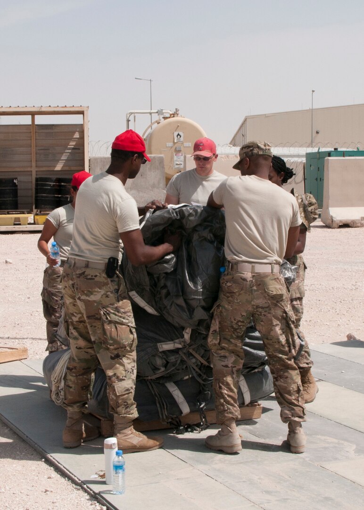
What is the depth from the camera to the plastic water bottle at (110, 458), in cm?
370.7
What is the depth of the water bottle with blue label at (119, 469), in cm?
360.9
